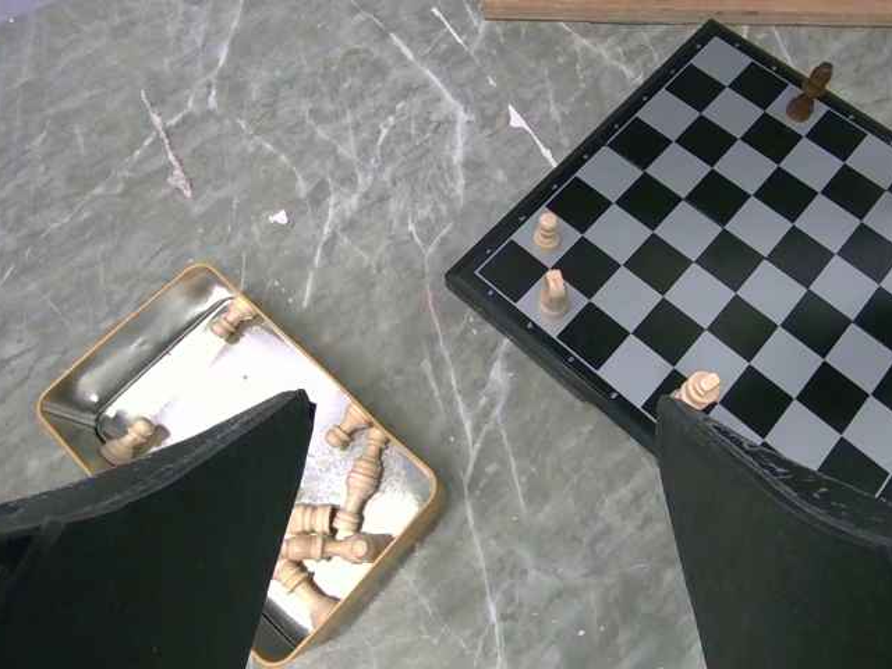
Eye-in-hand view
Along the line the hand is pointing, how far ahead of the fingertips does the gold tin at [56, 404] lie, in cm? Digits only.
9.1
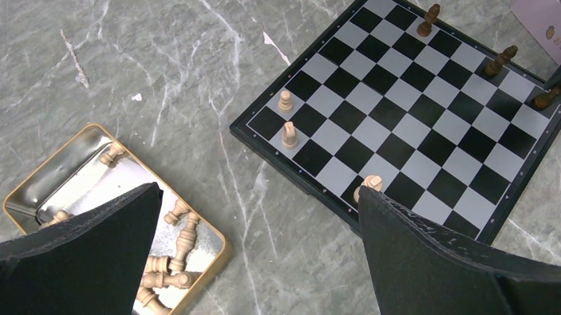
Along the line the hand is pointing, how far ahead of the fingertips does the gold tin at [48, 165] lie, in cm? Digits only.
12.4
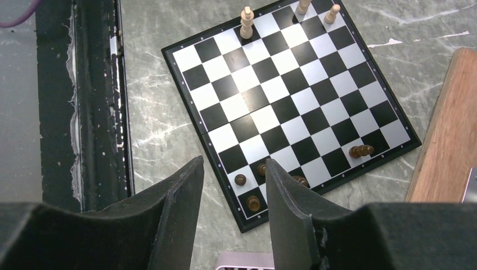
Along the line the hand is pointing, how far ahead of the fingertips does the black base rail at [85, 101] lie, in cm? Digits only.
18.2
